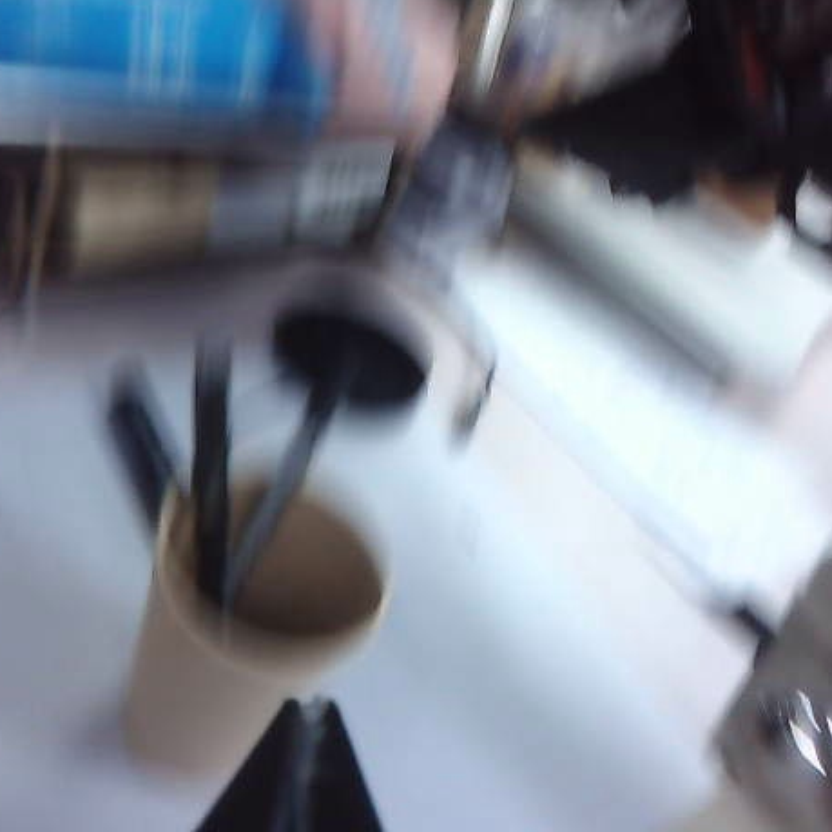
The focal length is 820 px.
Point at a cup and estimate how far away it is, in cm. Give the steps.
Pixel: (216, 673)
Endpoints: (146, 613), (349, 651)
Span in the image = √((349 − 146)² + (651 − 613)²) = 207 px
Actual span ≈ 6.3 cm
Depth = focal length × actual span ÷ span in the image = 820 × 6.3 ÷ 207 = 25.0 cm
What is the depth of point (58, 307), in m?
0.440
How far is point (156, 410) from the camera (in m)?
0.414
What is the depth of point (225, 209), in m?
0.462
